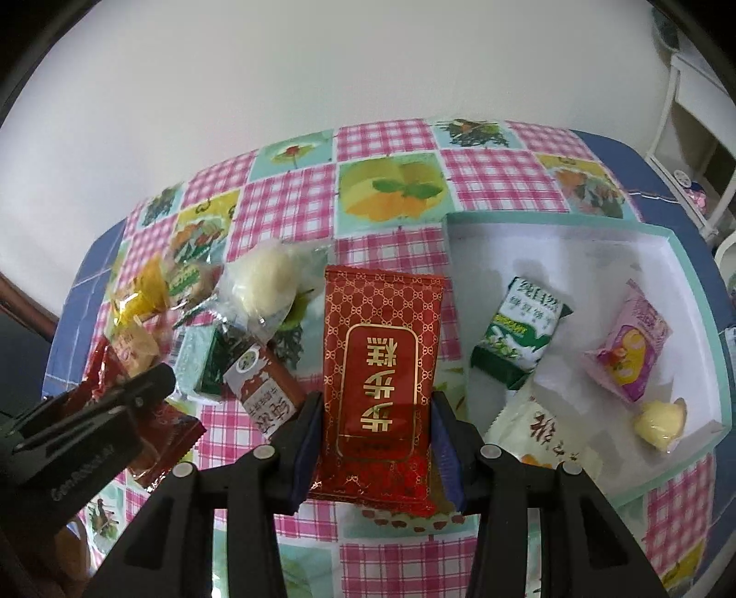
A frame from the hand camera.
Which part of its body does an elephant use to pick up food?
An elephant picks up food with its trunk.

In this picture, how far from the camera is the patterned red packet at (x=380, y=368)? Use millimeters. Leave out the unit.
120

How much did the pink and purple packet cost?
Can't tell from the photo.

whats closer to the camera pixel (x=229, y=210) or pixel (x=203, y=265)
pixel (x=203, y=265)

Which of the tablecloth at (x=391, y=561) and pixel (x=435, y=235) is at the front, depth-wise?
tablecloth at (x=391, y=561)

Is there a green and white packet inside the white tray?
Yes, a green and white packet is lying in the tray.

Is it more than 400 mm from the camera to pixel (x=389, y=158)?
No.

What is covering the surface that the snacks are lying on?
They are on a cloth with pink checked squares and colourful fruit and plant pictures.

